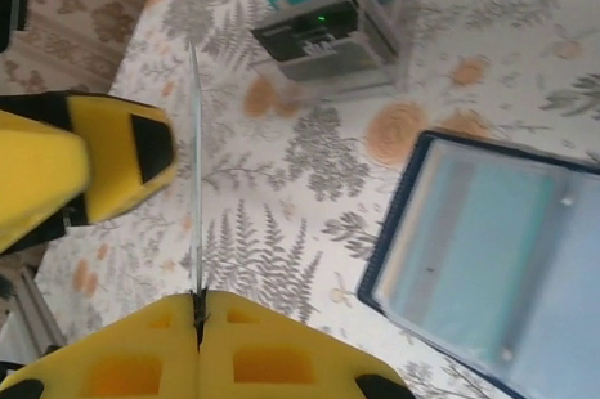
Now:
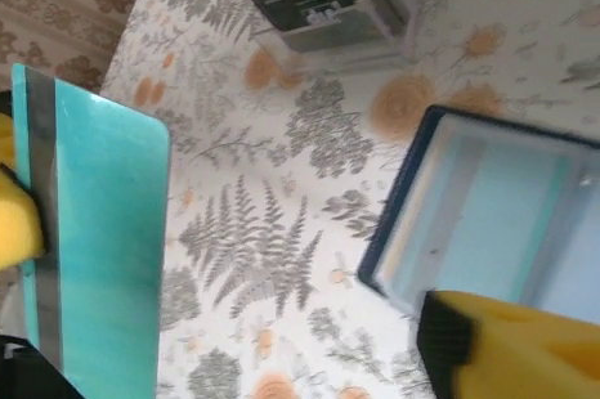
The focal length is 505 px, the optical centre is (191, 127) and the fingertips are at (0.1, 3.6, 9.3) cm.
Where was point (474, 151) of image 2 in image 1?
[464, 173]
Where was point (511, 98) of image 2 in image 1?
[497, 124]
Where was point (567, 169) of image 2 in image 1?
[550, 189]
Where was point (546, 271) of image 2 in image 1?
[534, 286]
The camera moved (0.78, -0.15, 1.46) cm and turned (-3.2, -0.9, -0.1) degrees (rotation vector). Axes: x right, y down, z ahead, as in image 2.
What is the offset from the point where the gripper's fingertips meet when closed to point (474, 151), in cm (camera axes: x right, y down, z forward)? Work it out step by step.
Same point in image 1: (464, 173)
Lens distortion: small
Corrected for the turn = (464, 173) rotated by (3.2, 0.9, 0.1) degrees = (473, 145)
Parallax in y = 145 - 151 = -6 px, too small to triangulate
Depth by eye ~ 23.5 cm
Right of the camera = (x - centre x) * depth / focal length = (474 - 191) * 23.5 / 505 = 13.2 cm
Down from the camera = (y - centre y) * depth / focal length = (151 - 127) * 23.5 / 505 = 1.1 cm
From the fingertips = (right, down, depth) - fingertips = (13.2, 1.1, 23.5) - (0.1, 3.6, 9.3) = (13.1, -2.5, 14.2) cm
Between the fingers? no
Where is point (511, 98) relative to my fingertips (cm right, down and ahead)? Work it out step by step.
Same point in image 1: (497, 124)
Lens distortion: small
Corrected for the turn = (497, 124) rotated by (3.2, 0.9, 0.1) degrees = (509, 96)
Parallax in x = 509 - 511 = -2 px, too small to triangulate
Depth by eye ~ 23.9 cm
Right of the camera ~ 15.4 cm
Down from the camera ~ -1.4 cm
From the fingertips = (right, down, depth) - fingertips = (15.4, -1.4, 23.9) - (0.1, 3.6, 9.3) = (15.3, -5.0, 14.6) cm
Between the fingers? no
